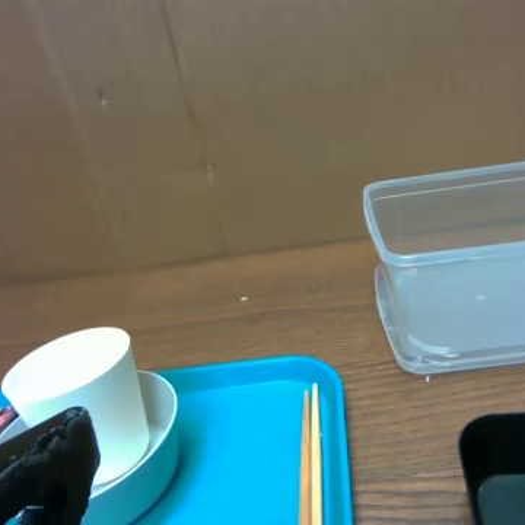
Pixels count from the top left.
How far does the small white cup at column 69, row 371 sit from the gripper fingertips? Answer in a sentence. Answer: That's about 0.277 m.
